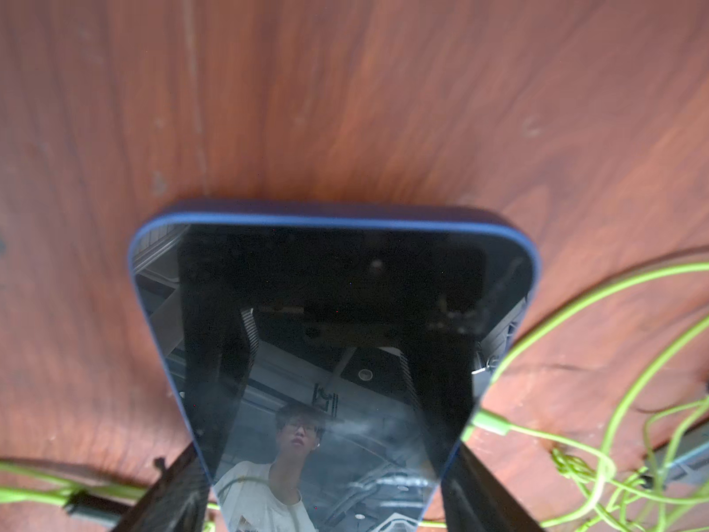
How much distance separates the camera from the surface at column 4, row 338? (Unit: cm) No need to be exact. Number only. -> 6
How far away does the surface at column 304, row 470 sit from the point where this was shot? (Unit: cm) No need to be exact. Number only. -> 8
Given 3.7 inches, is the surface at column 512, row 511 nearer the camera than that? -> yep
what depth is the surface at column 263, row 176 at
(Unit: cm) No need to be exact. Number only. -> 5
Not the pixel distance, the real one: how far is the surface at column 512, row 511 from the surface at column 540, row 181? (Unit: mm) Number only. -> 66
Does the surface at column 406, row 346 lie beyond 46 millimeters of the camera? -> yep
